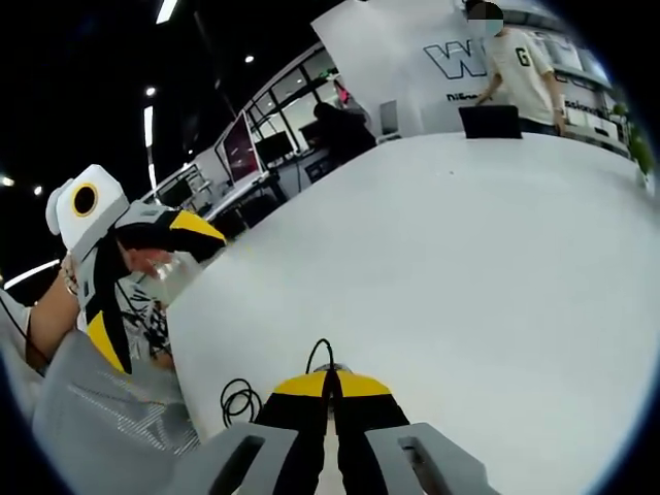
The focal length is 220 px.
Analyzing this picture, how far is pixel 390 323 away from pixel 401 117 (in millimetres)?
2496

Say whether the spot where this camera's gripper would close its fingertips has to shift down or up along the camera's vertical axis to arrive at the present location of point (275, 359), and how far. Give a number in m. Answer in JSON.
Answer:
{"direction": "down", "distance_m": 0.033}

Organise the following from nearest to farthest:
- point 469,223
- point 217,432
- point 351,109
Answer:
1. point 217,432
2. point 469,223
3. point 351,109

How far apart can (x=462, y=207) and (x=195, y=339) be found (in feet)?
1.487

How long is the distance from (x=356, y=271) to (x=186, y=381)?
27.2 cm

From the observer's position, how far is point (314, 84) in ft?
8.834

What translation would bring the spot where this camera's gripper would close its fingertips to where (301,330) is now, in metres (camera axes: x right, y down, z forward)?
(-0.036, 0.007, 0.092)

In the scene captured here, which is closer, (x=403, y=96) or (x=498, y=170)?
(x=498, y=170)

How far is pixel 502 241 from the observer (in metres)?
0.190

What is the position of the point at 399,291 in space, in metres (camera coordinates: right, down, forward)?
(0.066, 0.027, 0.206)

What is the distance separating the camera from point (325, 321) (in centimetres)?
21.4

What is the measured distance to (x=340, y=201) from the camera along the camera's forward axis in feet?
1.562

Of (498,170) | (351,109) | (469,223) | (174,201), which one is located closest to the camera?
(469,223)

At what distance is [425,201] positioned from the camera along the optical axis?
32.7cm

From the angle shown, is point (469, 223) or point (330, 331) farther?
point (469, 223)

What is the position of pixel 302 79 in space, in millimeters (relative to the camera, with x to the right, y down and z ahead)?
(-500, -3100, 2677)

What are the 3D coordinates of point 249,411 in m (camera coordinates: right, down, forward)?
(-0.076, 0.136, 0.156)

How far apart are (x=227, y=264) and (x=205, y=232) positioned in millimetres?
363

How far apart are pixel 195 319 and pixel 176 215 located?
0.883 feet

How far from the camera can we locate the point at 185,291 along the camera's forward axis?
1.519ft

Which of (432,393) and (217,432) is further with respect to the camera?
(217,432)

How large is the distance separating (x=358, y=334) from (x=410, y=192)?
0.993 feet

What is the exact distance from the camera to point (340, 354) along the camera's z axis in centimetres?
17.6

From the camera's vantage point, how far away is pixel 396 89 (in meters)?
1.724

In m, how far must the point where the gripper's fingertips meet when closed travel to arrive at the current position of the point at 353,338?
0.061

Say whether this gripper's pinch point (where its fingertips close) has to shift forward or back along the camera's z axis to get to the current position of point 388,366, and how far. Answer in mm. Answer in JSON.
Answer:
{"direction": "forward", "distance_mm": 24}

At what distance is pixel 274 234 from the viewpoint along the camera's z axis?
0.475 meters
